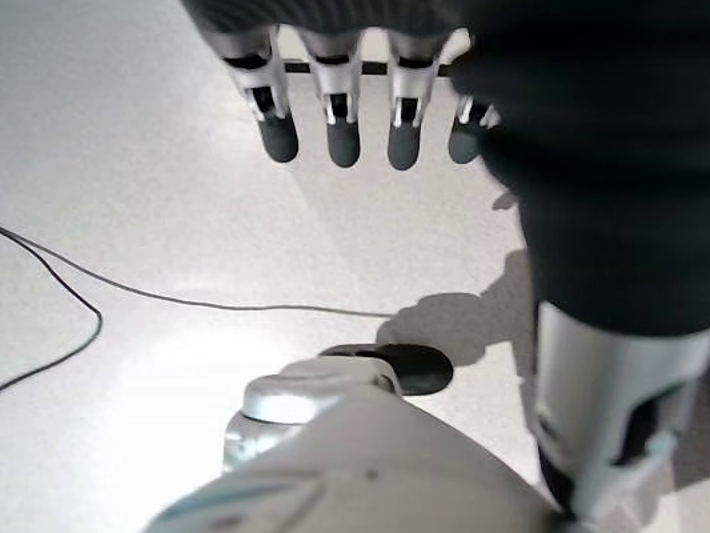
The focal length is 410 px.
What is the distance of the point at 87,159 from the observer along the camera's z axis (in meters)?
0.736

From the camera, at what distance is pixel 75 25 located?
2.683ft

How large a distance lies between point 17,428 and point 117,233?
12.81 inches

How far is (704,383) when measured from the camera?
0.557 m

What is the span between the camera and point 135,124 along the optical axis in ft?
2.452

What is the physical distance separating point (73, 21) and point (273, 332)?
69.7cm

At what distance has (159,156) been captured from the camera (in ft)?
2.385

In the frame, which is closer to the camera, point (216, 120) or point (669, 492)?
point (669, 492)

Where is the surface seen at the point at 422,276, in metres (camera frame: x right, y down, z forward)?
(0.106, 0.014, 0.640)

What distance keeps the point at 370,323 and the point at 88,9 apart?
783mm

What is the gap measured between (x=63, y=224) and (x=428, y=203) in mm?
597

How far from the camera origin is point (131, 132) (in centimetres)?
74.4

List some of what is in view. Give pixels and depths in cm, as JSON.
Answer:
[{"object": "floor", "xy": [113, 188], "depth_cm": 71.6}]

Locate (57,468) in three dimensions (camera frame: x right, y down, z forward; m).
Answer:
(-0.431, 0.294, 0.598)

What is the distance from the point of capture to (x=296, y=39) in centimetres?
70.1

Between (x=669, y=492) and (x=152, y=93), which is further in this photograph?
(x=152, y=93)

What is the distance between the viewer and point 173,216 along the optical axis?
0.695m
